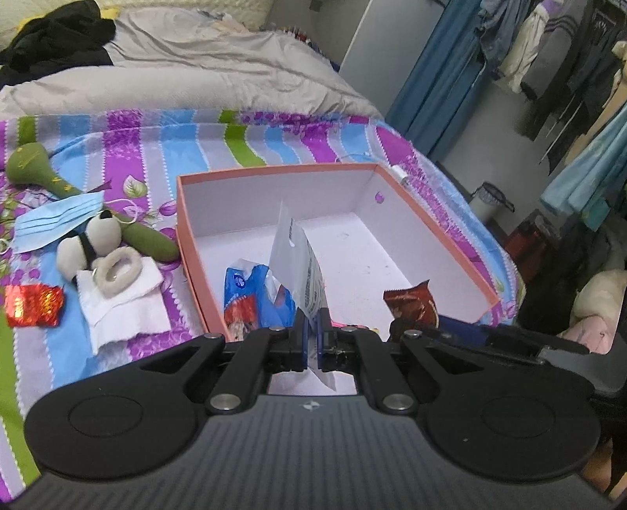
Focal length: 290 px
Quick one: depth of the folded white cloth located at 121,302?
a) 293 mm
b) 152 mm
a) 293 mm
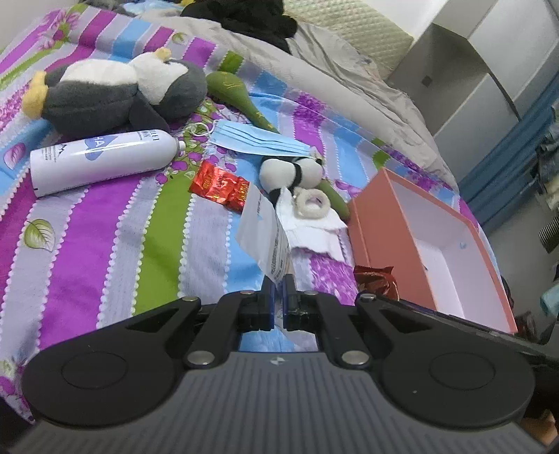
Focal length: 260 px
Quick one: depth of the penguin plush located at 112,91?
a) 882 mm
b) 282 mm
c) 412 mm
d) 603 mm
b) 282 mm
